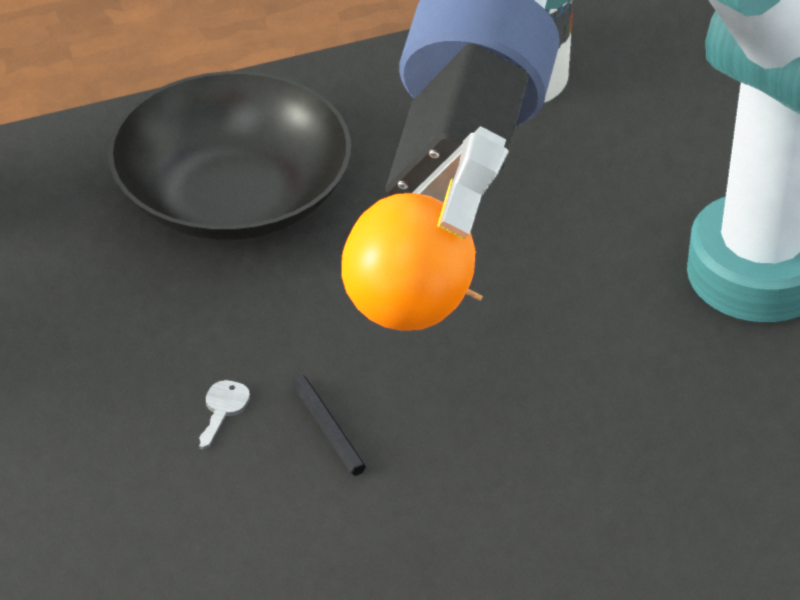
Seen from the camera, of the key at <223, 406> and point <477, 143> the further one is the key at <223, 406>.
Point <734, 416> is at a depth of 4.4 feet.
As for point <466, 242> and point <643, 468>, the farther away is point <643, 468>.
